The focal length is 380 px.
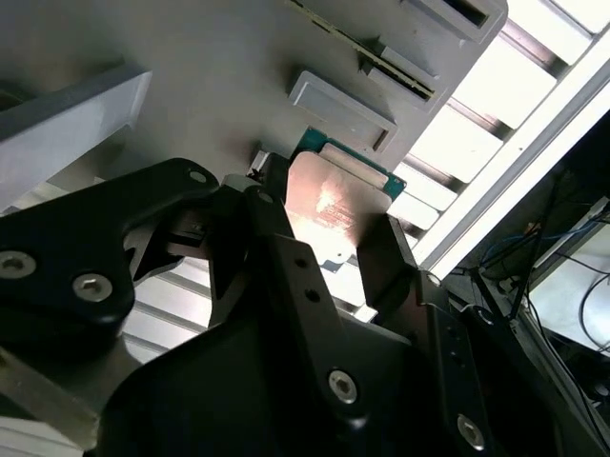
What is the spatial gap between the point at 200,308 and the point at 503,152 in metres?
0.235

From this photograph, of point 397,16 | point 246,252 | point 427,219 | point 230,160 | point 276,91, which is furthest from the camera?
point 427,219

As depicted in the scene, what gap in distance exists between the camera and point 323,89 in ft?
0.612

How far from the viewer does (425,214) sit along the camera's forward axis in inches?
9.68

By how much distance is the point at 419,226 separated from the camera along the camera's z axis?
9.85 inches

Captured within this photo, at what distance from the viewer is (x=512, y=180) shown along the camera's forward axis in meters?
0.231

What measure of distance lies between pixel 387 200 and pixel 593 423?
107.1 cm

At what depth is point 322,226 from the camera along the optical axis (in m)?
0.153

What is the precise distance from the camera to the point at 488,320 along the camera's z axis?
108 millimetres

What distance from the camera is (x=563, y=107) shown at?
8.15 inches

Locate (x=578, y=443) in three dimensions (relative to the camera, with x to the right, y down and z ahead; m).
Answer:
(0.057, 0.045, 0.078)

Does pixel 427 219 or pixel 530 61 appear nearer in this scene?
pixel 530 61

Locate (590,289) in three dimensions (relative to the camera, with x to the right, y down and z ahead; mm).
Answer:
(910, 201, 1185)

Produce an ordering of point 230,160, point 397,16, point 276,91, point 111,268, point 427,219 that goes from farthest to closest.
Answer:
1. point 427,219
2. point 230,160
3. point 276,91
4. point 397,16
5. point 111,268

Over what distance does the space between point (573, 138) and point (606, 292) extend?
1295 mm

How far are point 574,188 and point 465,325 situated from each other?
1275mm

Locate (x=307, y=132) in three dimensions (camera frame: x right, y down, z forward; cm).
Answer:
(0.1, -3.3, 13.5)

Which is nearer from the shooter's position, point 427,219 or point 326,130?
point 326,130

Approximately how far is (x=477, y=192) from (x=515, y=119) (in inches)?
1.87

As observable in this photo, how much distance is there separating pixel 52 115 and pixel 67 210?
71 millimetres

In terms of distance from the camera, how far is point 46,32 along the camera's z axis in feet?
0.611

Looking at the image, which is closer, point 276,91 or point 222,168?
point 276,91

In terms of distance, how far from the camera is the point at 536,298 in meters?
1.208
